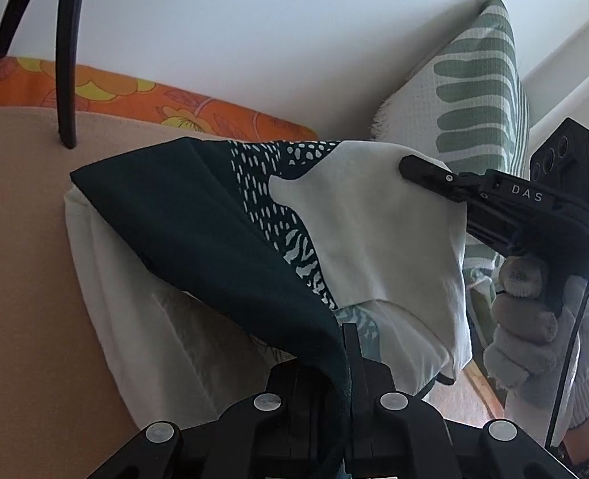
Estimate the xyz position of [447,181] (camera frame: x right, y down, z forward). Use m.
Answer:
(0.114, -0.044, 0.242)

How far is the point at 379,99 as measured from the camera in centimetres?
59.3

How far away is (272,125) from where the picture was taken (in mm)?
461

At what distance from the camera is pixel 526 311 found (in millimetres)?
212

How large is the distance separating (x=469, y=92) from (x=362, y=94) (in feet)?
0.604

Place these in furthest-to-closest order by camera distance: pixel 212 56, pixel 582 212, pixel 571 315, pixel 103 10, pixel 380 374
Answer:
pixel 212 56 > pixel 103 10 > pixel 571 315 > pixel 582 212 > pixel 380 374

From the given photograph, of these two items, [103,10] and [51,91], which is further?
[103,10]

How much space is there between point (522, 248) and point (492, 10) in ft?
1.613

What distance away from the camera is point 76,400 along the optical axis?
4.59 inches

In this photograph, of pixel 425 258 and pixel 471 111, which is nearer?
pixel 425 258

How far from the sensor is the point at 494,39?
454 mm

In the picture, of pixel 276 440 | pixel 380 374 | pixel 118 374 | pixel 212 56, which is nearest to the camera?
pixel 276 440

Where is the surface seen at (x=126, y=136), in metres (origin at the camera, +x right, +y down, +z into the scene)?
(-0.133, -0.080, 0.244)

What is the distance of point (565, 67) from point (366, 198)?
1033mm

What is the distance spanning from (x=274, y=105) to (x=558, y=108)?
3.005 ft

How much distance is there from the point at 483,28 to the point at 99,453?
692 millimetres

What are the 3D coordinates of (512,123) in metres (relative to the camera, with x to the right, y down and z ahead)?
(0.425, -0.235, 0.566)

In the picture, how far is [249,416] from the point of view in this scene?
75 mm

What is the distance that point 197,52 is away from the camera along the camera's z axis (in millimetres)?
340

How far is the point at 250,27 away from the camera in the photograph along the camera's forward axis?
1.131 ft

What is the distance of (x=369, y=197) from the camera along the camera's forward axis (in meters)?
0.233

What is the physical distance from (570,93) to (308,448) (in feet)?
3.805
